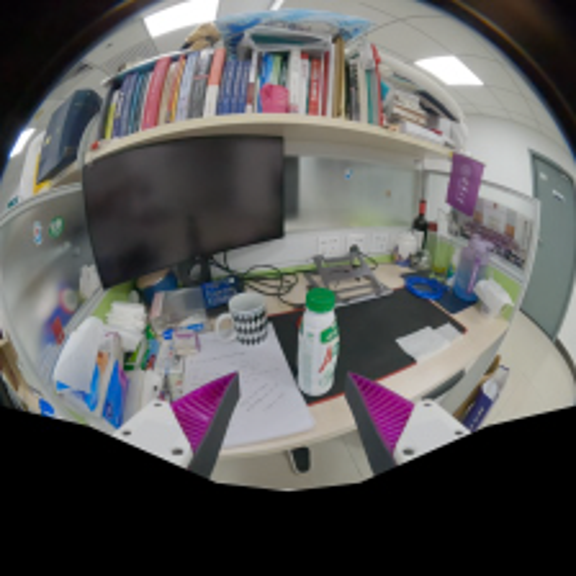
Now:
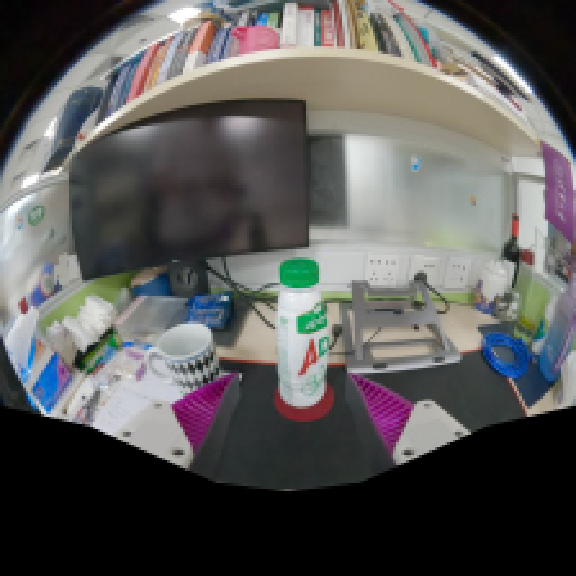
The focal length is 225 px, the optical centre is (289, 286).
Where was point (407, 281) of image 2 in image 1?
[345, 251]
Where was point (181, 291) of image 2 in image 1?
[190, 283]
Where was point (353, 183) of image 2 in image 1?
[307, 191]
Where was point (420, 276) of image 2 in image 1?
[354, 247]
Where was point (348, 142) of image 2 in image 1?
[301, 161]
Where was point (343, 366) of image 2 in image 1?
hidden
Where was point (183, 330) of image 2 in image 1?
[236, 299]
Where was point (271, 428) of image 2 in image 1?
hidden
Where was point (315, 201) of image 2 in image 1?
[281, 205]
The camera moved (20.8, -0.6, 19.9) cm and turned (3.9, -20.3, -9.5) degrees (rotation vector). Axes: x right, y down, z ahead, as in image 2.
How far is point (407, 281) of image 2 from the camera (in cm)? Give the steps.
In image 1: (345, 251)
Lens distortion: too large to triangulate
Estimated depth ≈ 51.2 cm
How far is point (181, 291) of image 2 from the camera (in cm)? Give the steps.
In image 1: (190, 283)
Lens distortion: too large to triangulate
Estimated depth ≈ 51.9 cm
